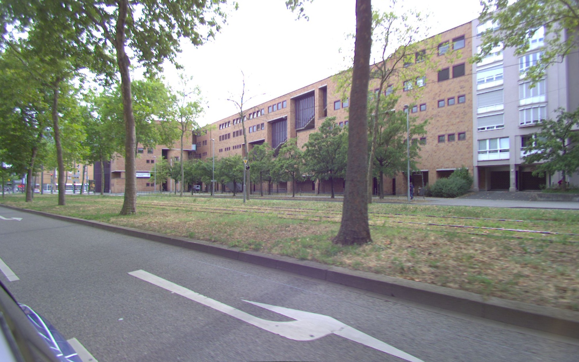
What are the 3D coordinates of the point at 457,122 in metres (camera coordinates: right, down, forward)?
(21.11, -6.85, 36.75)

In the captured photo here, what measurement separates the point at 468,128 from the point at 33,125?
145ft

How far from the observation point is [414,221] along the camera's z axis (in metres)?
11.2

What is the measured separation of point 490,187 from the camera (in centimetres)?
3778

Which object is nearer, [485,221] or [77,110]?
[485,221]

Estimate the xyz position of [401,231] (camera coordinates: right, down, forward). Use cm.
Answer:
(298, 129, 770)

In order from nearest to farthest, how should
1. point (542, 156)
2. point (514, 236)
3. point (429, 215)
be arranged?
point (514, 236) → point (429, 215) → point (542, 156)

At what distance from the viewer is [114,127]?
41.6m

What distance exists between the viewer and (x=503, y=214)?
12.6 metres

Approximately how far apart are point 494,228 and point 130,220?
490 inches

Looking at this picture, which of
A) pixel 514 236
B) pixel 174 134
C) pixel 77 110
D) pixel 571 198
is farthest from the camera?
pixel 174 134

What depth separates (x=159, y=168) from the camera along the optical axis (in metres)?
79.4

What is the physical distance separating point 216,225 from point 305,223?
2908 millimetres

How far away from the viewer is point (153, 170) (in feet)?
255

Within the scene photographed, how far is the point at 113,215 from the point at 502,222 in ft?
52.1

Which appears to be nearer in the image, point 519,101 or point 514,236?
point 514,236

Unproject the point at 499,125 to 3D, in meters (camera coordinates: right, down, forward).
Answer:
(23.88, -5.93, 33.46)

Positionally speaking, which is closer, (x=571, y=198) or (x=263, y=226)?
(x=263, y=226)

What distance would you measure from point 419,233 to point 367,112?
3.47 m

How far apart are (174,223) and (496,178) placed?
4254 centimetres

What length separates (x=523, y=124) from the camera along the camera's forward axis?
31775 mm

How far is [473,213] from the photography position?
1307 centimetres

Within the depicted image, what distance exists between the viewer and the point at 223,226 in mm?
9589
